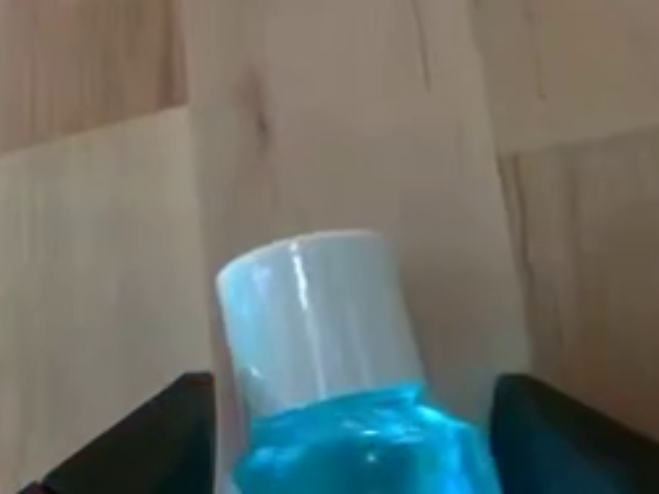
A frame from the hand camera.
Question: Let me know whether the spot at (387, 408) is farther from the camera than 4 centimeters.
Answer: yes

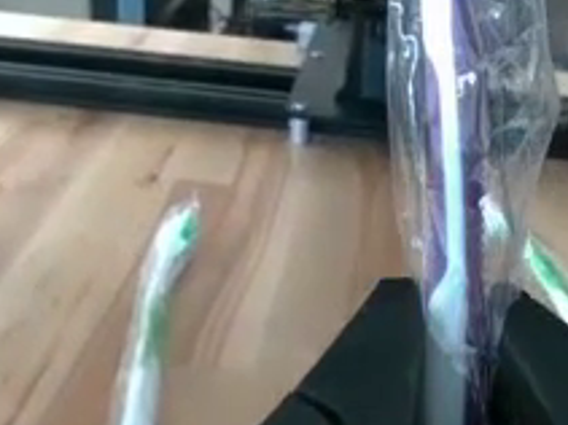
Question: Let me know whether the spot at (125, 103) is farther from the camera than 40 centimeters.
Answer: yes

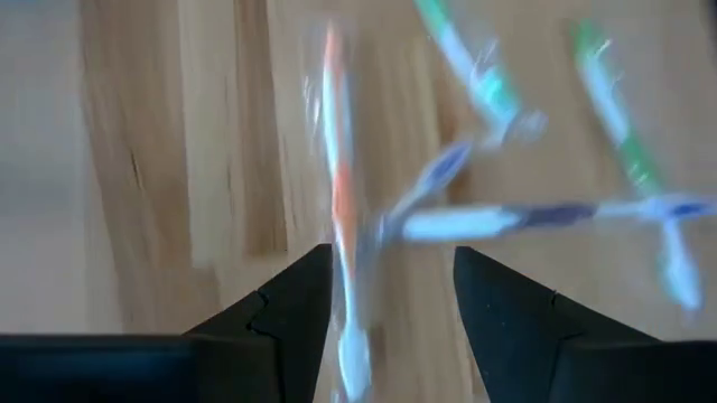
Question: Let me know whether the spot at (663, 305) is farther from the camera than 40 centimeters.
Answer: no

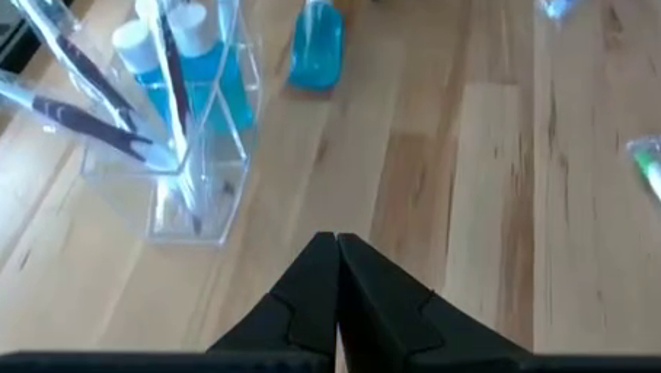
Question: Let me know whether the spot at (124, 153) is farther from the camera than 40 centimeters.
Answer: no

